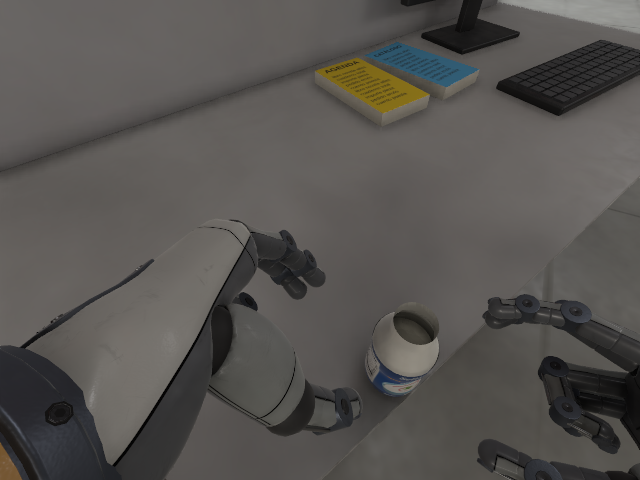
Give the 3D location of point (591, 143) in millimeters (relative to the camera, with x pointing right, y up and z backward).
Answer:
(425, 151, -464)

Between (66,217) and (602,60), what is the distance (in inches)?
39.15

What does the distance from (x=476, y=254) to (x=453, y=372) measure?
3.799 ft

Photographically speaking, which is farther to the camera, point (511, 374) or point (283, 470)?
point (511, 374)

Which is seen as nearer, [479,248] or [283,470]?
[283,470]

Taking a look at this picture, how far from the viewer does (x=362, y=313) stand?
0.983ft

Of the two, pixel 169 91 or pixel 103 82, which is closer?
pixel 103 82

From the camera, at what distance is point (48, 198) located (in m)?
0.423

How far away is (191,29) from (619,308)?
2.027m

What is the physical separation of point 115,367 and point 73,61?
571mm

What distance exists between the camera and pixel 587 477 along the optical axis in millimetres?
146

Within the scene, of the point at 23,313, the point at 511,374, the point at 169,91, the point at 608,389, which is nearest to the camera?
the point at 608,389

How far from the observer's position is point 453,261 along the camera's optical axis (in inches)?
13.20

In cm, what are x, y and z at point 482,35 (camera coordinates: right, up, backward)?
(40.0, 50.3, -73.0)

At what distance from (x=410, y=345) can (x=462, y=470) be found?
4.143ft

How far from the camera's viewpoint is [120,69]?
1.558 ft

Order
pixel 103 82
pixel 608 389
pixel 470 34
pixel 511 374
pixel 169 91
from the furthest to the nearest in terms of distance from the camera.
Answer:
pixel 511 374 → pixel 470 34 → pixel 169 91 → pixel 103 82 → pixel 608 389

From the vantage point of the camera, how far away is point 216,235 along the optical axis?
0.389 feet

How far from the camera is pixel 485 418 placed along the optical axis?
3.833 ft

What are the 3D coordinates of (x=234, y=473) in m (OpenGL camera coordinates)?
(-0.064, -0.176, -0.223)

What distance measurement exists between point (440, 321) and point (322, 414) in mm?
203

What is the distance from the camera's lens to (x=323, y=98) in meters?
0.581

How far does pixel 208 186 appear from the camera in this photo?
429 millimetres
